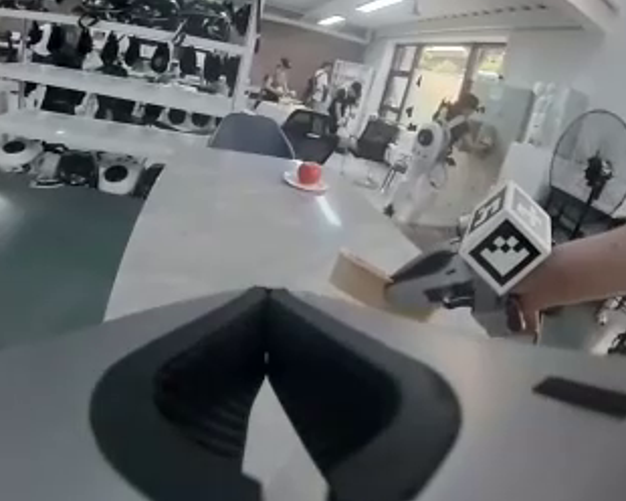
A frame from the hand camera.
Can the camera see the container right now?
Yes.
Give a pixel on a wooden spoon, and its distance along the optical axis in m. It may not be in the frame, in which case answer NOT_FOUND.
NOT_FOUND
